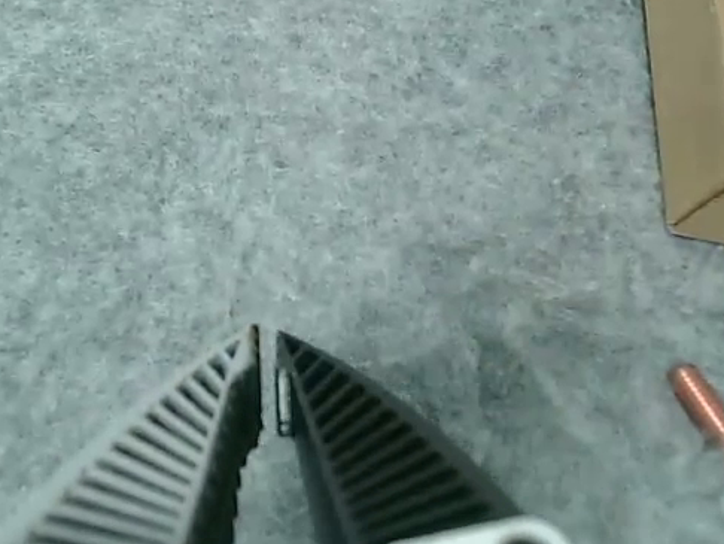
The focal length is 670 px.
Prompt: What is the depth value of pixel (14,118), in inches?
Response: 7.6

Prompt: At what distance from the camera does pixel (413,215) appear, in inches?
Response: 7.8

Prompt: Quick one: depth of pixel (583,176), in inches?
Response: 8.4

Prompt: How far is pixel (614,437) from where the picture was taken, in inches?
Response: 7.2

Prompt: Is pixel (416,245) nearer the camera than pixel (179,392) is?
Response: No

